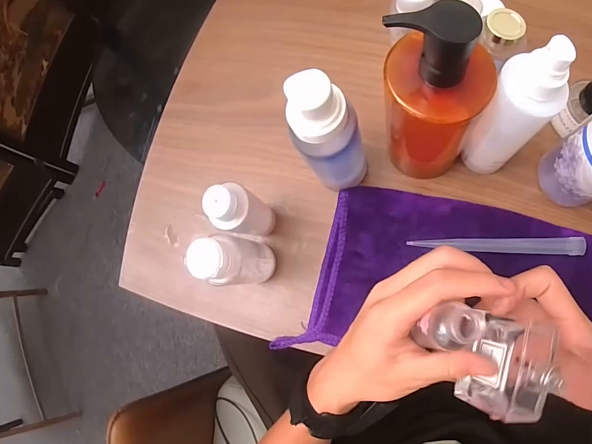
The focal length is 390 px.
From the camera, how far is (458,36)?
0.151 m

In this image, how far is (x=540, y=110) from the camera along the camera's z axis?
0.583 feet

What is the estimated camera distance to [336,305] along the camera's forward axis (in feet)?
1.071

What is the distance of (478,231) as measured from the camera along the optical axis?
30.1 cm

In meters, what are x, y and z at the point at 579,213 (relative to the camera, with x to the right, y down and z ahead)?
(0.258, -0.009, 0.284)

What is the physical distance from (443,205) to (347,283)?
0.107 meters

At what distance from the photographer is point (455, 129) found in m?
0.272

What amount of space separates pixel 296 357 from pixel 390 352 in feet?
0.593

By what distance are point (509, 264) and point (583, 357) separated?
0.401 ft

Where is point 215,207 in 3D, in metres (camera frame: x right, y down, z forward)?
(-0.056, -0.010, 0.262)

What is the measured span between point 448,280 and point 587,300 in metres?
0.186

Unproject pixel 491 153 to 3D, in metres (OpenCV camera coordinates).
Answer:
(0.152, -0.056, 0.272)

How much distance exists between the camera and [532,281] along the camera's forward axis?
206 mm

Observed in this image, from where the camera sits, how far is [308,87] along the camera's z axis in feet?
0.645

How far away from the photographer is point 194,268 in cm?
25.0

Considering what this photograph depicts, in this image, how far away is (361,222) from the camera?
0.326 metres
